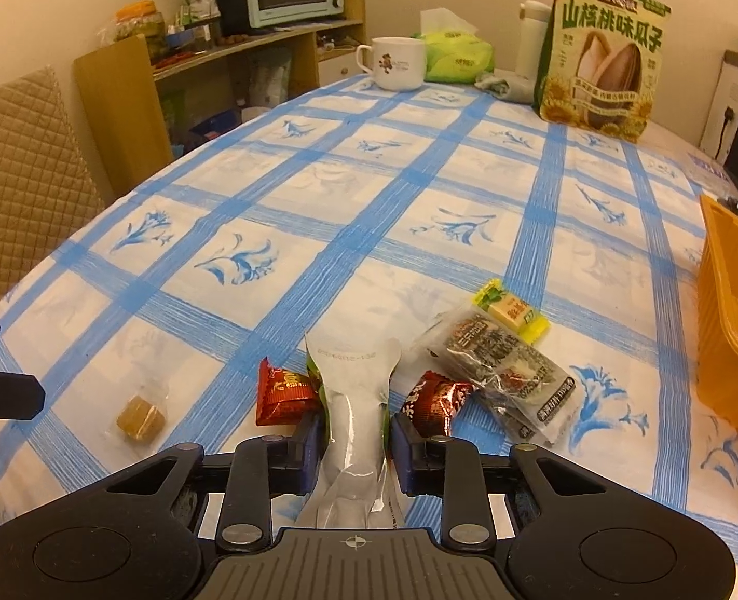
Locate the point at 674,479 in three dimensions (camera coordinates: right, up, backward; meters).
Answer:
(0.169, -0.093, -0.145)

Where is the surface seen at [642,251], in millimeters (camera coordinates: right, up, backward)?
(241, 47, -279)

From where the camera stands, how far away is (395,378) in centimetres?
19.5

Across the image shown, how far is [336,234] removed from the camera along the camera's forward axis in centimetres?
27.9

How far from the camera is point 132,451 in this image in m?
0.161

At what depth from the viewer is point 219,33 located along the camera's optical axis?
2.756 ft

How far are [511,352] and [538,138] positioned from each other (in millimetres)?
374

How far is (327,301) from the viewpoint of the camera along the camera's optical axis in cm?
23.2

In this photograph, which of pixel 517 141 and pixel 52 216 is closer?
pixel 517 141

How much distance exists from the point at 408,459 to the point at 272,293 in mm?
165

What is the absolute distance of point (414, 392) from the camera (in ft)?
0.579

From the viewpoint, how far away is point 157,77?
64.5 cm

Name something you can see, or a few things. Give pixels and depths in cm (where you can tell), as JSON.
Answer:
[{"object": "white-and-green packet", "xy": [353, 391], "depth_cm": 13.9}, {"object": "dark packet", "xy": [506, 369], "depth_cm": 17.3}, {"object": "tabletop", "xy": [356, 188], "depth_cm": 32.5}, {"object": "orange basket", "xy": [724, 302]}, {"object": "yellow bar", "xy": [509, 310], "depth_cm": 21.2}]

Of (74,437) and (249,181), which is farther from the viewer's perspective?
(249,181)

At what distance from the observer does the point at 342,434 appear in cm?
12.6

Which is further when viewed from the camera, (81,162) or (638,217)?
(81,162)

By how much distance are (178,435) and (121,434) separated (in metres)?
0.037

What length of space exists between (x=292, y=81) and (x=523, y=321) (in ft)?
4.037
